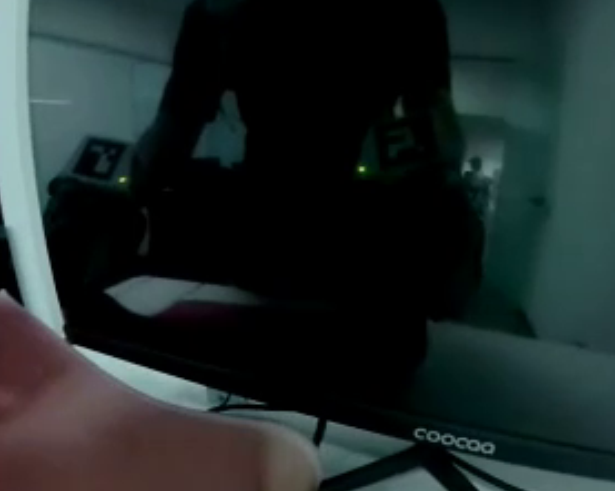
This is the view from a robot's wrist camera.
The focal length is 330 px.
Find the depth of the spot at column 192, row 398. Report lengths in centimetres. -> 33
Find the depth of the spot at column 536, row 132. Report lengths in centimetres. -> 12
Find the depth of the spot at column 47, row 201. Report lengths in centimetres. -> 22
